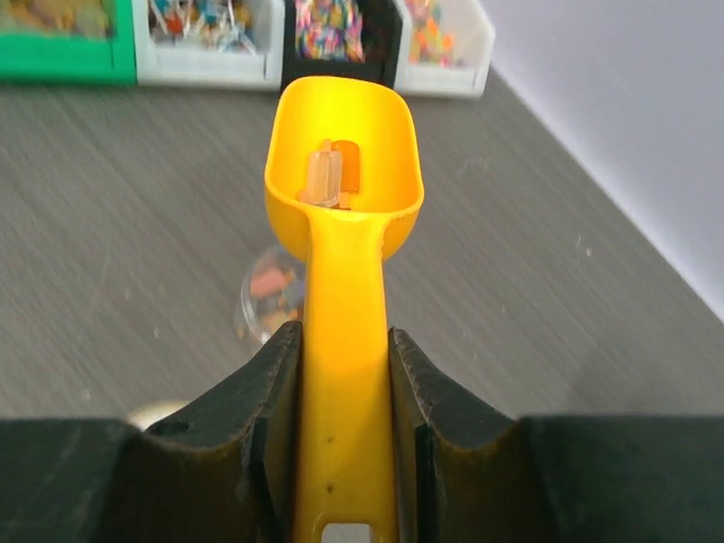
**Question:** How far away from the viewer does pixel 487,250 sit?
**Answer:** 49.9cm.

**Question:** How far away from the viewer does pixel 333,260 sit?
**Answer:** 14.4cm.

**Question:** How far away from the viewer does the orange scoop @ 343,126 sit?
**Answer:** 22.9cm.

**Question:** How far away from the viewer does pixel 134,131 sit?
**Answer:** 39.2cm.

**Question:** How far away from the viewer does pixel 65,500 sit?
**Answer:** 3.1cm.

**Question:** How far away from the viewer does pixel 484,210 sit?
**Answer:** 52.2cm.

